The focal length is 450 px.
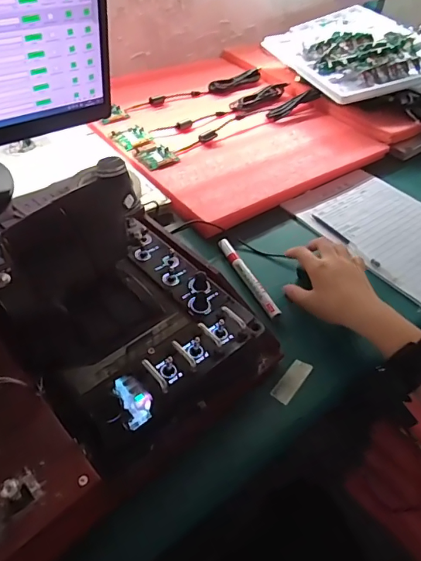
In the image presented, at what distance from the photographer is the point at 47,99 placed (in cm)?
59.6

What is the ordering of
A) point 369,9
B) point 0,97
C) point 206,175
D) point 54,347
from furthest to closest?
point 369,9 → point 206,175 → point 0,97 → point 54,347

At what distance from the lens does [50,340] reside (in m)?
0.418

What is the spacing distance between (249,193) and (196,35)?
51.7 centimetres

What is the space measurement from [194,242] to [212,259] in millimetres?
40

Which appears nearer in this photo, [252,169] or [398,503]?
[398,503]

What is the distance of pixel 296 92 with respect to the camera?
910 mm

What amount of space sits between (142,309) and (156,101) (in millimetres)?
537

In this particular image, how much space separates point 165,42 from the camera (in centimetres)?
91.9

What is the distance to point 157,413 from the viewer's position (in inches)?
15.32

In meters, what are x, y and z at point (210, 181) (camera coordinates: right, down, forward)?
(0.000, -0.155, 0.681)

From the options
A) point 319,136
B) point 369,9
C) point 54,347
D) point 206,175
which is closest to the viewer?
point 54,347

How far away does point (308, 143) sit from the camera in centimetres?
78.4

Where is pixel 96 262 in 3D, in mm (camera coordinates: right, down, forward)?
(-113, -20, 445)

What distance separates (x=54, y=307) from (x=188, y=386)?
0.480ft

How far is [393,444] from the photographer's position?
23.10 inches

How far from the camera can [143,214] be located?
0.564 meters

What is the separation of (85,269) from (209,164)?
0.349 metres

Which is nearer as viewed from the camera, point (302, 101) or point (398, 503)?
point (398, 503)

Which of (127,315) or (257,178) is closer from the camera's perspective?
(127,315)

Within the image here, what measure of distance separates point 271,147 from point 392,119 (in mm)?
252

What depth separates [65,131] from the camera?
0.767 meters

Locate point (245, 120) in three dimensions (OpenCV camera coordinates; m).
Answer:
(0.065, -0.296, 0.801)
